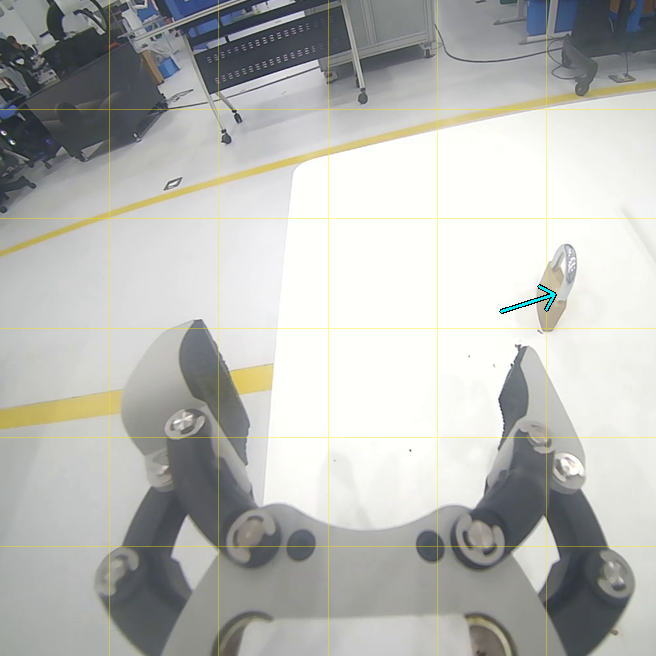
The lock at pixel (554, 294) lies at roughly 227 millimeters from the camera.
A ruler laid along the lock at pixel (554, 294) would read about 68 millimeters.
